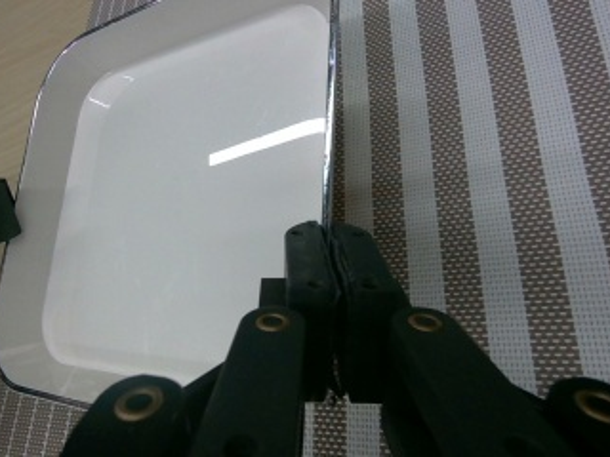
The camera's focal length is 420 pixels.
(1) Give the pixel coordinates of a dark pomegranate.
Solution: I can't spot any dark pomegranate.
(2) Where in the image do you see a plate, and how far from the camera (in cm)?
Solution: (191,191), 16 cm
